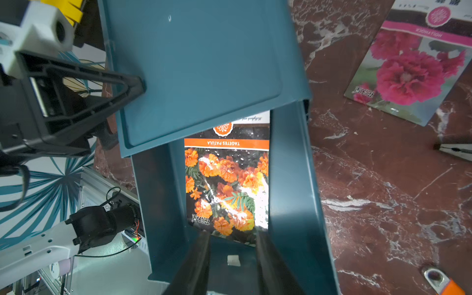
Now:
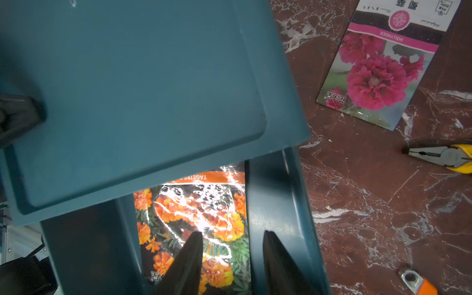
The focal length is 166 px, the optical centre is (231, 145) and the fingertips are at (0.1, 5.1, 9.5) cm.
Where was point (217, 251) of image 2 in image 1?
[243, 202]
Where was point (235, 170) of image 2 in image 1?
[261, 139]
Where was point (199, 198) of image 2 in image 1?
[233, 160]
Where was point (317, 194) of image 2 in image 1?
[338, 183]
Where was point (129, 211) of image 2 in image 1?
[180, 167]
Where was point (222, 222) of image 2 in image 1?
[248, 179]
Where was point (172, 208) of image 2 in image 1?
[212, 166]
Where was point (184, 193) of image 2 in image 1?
[222, 155]
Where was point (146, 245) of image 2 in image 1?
[191, 193]
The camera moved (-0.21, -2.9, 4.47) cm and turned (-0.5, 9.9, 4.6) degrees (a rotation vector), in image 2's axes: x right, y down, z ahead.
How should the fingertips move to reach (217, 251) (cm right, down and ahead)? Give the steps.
Match in image 1: (243, 202)
Lens distortion: small
With the camera's turn undone = (243, 202) rotated by (0.5, -9.9, -4.6) degrees = (219, 200)
Disparity in y = 200 − 251 = -51 px
Pixels from centre = 200 − 145 = 55 px
Depth = (focal length × move down − pixels from centre × move ahead) ÷ disparity = (166 × (-2.9) − 55 × 4.47) ÷ (-51) = (-481.4 − 245.85) ÷ (-51) = -727.25 ÷ (-51) = 14.3 cm
Right of the camera ≈ -1.2 cm
Down from the camera ≈ 8.6 cm
Offset = (right, down, depth) − fingertips = (-1.2, 8.6, 14.3) − (0.1, 5.1, 9.5) = (-1.3, 3.5, 4.8) cm
Between the fingers? no
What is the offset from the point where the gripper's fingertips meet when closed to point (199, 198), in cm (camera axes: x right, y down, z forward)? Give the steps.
Match in image 1: (233, 160)
Lens distortion: small
With the camera's turn undone = (233, 160) rotated by (0.5, -9.9, -4.6) degrees = (205, 160)
Disparity in y = 160 − 198 = -38 px
Pixels from centre = 160 − 145 = 15 px
Depth = (focal length × move down − pixels from centre × move ahead) ÷ disparity = (166 × (-2.9) − 15 × 4.47) ÷ (-38) = (-481.4 − 67.05) ÷ (-38) = -548.45 ÷ (-38) = 14.4 cm
Right of the camera ≈ -2.8 cm
Down from the camera ≈ 4.3 cm
Offset = (right, down, depth) − fingertips = (-2.8, 4.3, 14.4) − (0.1, 5.1, 9.5) = (-2.9, -0.8, 4.9) cm
Between the fingers? no
